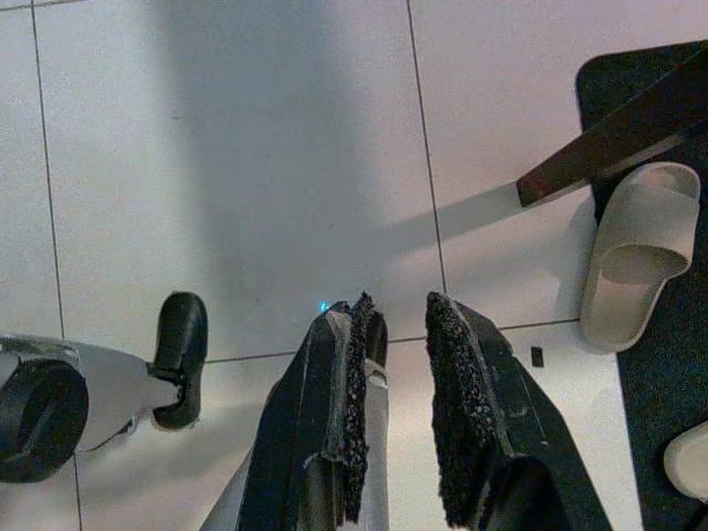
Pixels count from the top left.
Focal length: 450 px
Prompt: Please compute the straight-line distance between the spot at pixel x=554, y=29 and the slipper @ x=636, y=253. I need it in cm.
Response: 34.5 centimetres.

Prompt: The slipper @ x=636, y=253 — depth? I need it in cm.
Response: 58.3 centimetres.

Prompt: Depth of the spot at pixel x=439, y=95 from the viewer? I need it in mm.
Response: 651 millimetres.

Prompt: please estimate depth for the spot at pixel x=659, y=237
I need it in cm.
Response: 54.4 centimetres.

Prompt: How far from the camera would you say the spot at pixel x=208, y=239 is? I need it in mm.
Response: 650 millimetres.

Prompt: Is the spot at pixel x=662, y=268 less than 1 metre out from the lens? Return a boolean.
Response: True

